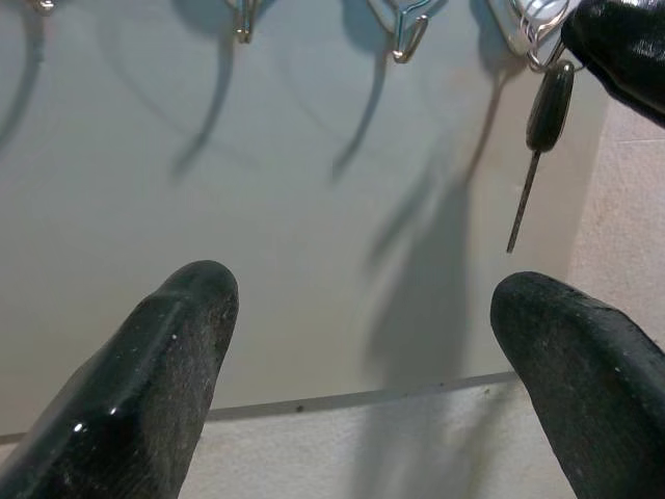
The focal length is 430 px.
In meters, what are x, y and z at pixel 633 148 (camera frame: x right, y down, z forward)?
(0.170, -0.058, 0.244)

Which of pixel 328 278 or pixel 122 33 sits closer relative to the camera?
pixel 122 33

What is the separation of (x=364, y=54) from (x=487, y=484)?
303mm

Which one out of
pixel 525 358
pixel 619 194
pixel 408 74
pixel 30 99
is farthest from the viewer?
pixel 619 194

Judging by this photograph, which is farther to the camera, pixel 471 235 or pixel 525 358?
pixel 471 235

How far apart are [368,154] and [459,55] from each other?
60 millimetres

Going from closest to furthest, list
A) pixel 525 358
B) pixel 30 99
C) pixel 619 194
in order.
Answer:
pixel 525 358 < pixel 30 99 < pixel 619 194

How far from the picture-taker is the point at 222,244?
188mm

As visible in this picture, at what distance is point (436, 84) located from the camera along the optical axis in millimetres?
193

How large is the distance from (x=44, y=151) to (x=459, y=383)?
247 millimetres

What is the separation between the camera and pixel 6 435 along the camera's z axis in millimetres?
190

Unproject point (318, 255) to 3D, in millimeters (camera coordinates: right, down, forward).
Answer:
(-10, 3, 203)

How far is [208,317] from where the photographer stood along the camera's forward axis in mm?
80

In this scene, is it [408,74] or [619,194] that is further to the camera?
[619,194]

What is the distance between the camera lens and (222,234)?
0.611 feet

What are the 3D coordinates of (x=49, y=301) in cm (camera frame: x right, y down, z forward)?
(-12.0, 2.2, 17.5)

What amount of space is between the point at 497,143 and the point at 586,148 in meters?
0.060

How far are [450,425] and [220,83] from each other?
0.797ft

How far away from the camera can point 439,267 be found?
0.226m

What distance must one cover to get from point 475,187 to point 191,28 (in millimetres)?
147

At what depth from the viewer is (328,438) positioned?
24.9cm

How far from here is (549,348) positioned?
80 mm

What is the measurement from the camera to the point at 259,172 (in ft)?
0.598
